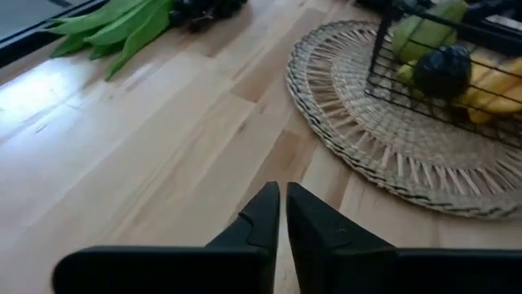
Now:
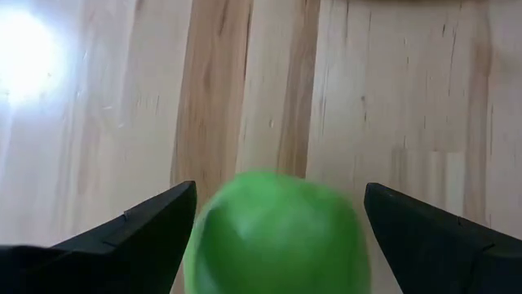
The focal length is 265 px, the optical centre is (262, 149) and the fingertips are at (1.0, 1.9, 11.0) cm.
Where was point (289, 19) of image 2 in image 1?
[329, 180]
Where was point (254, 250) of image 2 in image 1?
out of view
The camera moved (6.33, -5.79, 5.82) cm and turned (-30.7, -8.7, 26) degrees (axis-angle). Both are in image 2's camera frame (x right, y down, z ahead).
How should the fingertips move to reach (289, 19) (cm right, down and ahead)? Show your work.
In image 1: (329, 180)
Lens distortion: small
Without the rotation = (329, 180) rotated by (30.7, 8.7, -26) degrees = (357, -18)
Disparity in x = 357 − 289 = 68 px
Pixels from centre = 357 − 262 = 95 px
Depth = (focal length × move right − pixels from centre × move ahead) ÷ disparity = (265 × 6.33 − 95 × 5.82) ÷ 68 = (1677.45 − 552.9) ÷ 68 = 1124.55 ÷ 68 = 16.5 cm
Right of the camera = (x − centre x) × depth ÷ focal length = (289 − 262) × 16.5 ÷ 265 = 1.7 cm
Down from the camera = (y − centre y) × depth ÷ focal length = (19 − 149) × 16.5 ÷ 265 = -8.1 cm
Offset = (right, down, depth) − fingertips = (1.7, -8.1, 16.5) − (1.0, 1.9, 11.0) = (0.7, -10.0, 5.5) cm
Would closing now pinch that exact spot? no
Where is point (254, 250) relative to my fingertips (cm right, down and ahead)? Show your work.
In image 1: out of view, so can't triangulate
Depth by eye ≈ 11.0 cm
Right of the camera = (x − centre x) × depth ÷ focal length = (254 − 262) × 11.0 ÷ 265 = -0.3 cm
Down from the camera = (y − centre y) × depth ÷ focal length = (250 − 149) × 11.0 ÷ 265 = 4.2 cm
Offset = (right, down, depth) − fingertips = (-0.3, 4.2, 11.0) − (1.0, 1.9, 11.0) = (-1.3, 2.3, 0.0) cm
Would closing now pinch that exact spot? no
